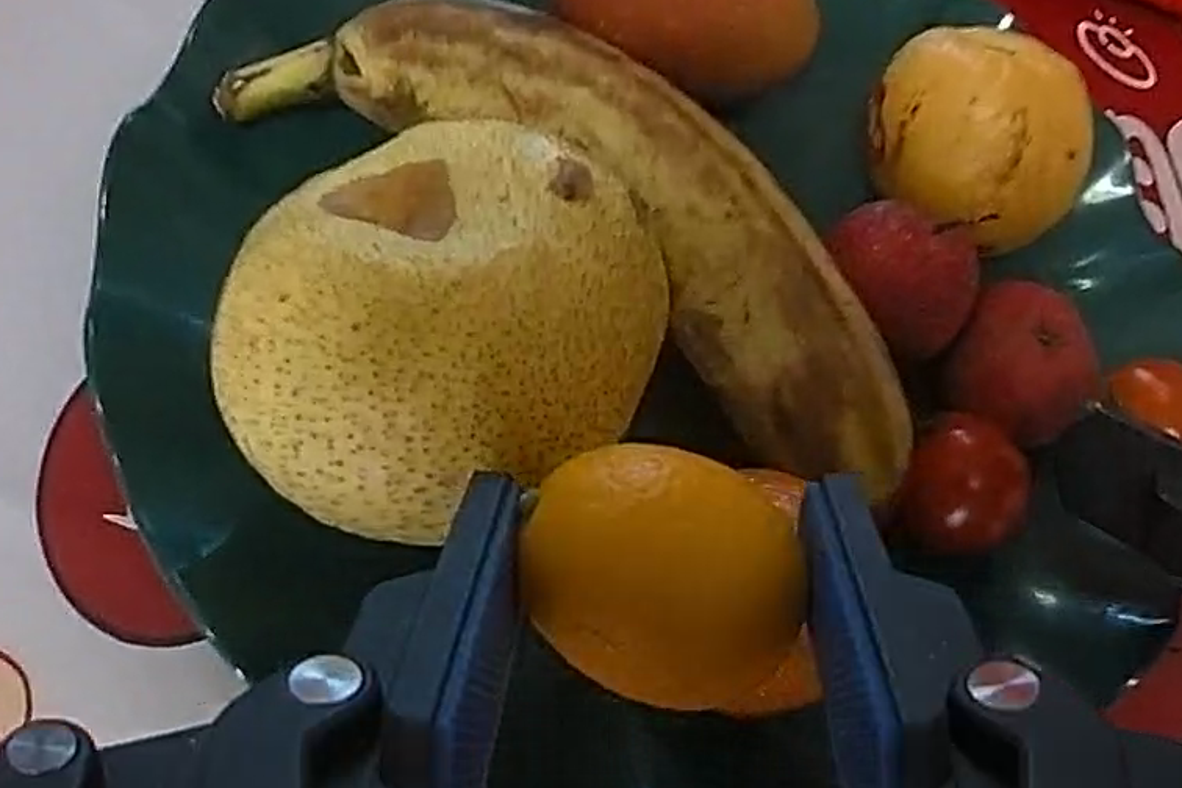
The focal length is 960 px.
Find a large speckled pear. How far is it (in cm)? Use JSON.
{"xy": [433, 329], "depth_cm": 12.4}
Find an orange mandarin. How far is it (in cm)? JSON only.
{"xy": [662, 571], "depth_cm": 10.3}
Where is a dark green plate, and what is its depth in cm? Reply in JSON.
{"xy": [154, 202], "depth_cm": 16.7}
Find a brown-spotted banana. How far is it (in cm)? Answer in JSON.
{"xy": [727, 225], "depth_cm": 17.1}
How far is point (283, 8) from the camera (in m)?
0.203
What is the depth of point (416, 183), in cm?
14.0
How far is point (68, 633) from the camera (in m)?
0.141
